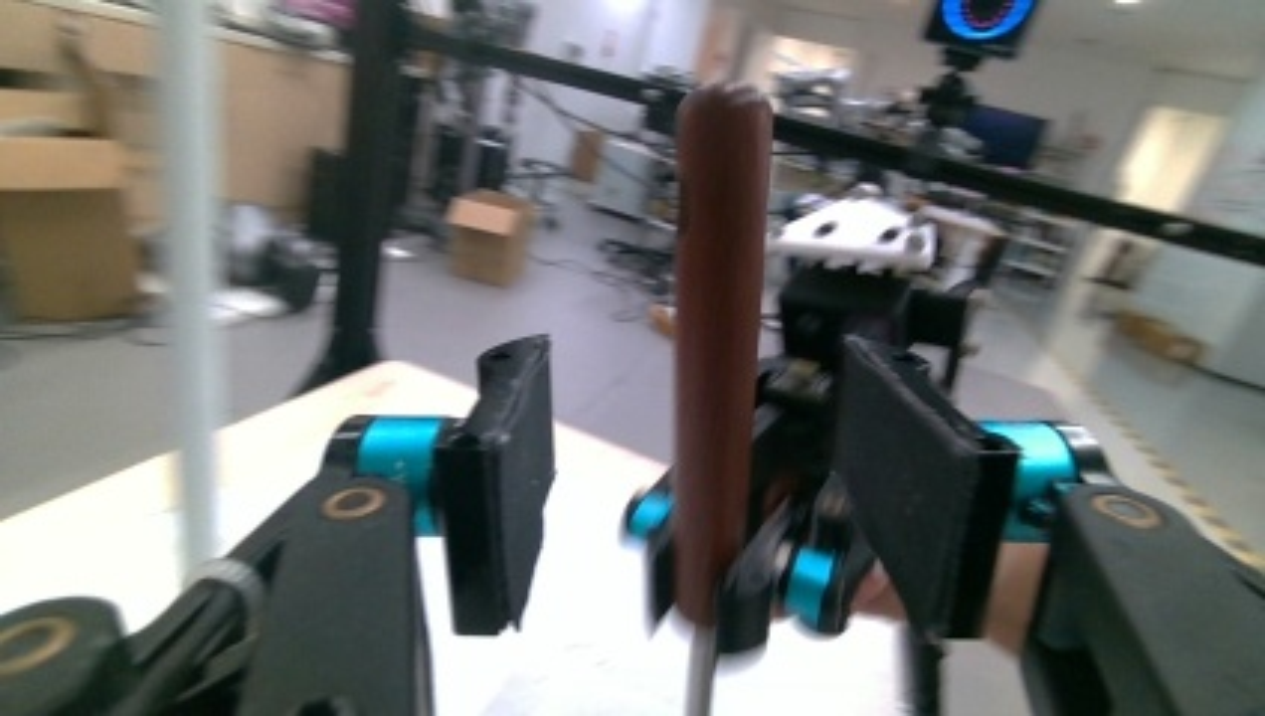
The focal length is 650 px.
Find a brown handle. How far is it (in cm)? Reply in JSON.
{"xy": [726, 114], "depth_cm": 9.2}
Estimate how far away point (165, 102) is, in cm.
23.0
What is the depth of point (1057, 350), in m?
4.283
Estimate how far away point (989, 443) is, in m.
0.071
